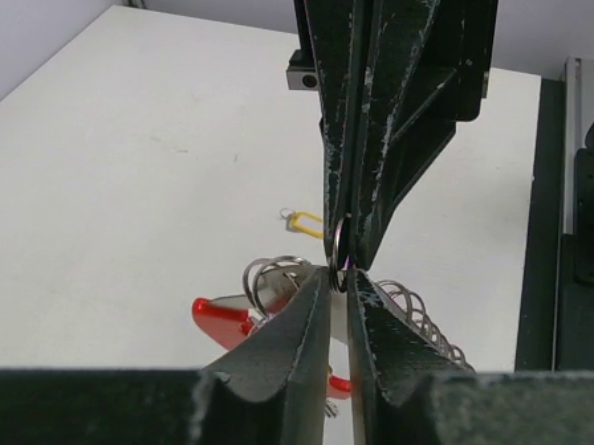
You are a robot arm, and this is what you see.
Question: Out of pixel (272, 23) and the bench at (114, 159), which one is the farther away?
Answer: Pixel (272, 23) is more distant.

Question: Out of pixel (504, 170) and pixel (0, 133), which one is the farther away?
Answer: Pixel (0, 133) is more distant.

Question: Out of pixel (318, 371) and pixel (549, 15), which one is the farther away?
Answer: Pixel (549, 15) is more distant.

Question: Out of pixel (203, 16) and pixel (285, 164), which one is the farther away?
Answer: Pixel (203, 16) is more distant.

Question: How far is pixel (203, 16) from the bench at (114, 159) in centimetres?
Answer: 38.4 cm

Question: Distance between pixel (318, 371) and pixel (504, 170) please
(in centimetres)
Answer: They're about 54.8 cm apart.

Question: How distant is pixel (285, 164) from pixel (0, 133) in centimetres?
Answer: I get 37.2 cm.

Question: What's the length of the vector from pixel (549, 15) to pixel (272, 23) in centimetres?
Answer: Looks like 43.1 cm.

